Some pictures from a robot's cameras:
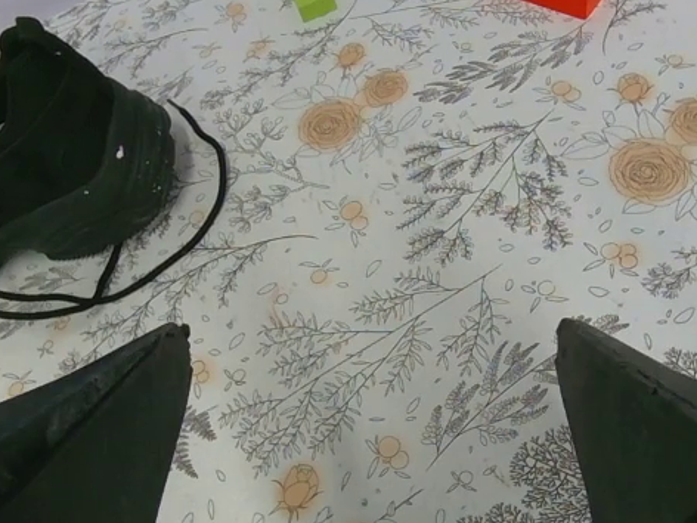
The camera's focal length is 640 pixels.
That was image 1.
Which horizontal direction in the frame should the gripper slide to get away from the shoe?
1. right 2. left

1

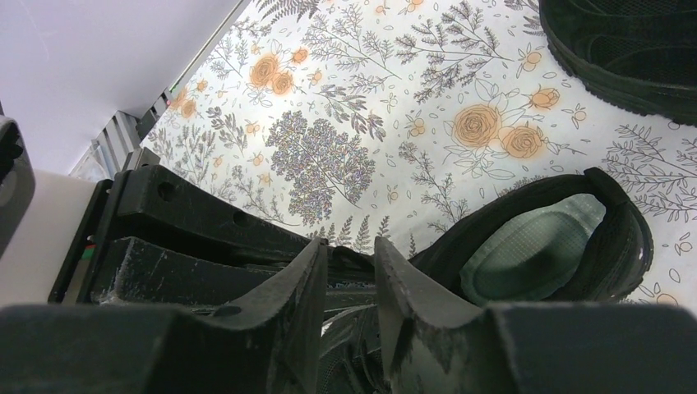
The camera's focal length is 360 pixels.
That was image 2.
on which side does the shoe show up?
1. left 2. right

2

